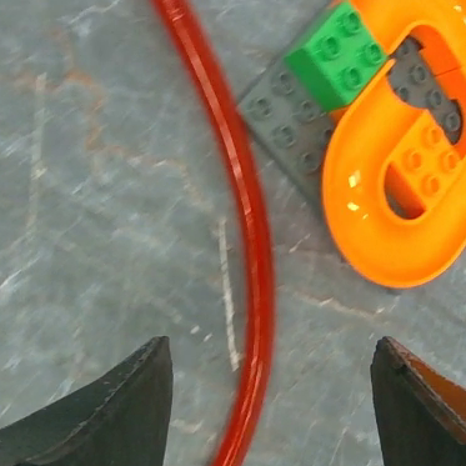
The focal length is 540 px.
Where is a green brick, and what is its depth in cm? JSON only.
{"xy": [334, 60], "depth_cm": 22.7}
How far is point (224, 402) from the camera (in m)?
0.248
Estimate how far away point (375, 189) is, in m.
0.245
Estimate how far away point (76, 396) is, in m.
0.100
